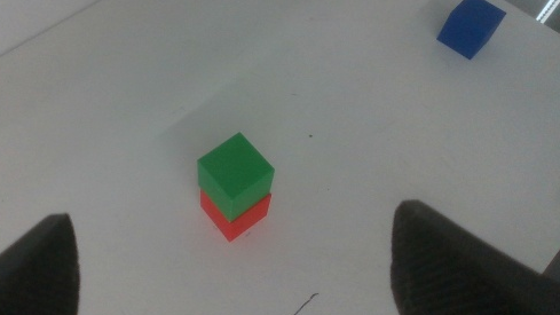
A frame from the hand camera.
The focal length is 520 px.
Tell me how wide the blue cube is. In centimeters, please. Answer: 5.4 cm.
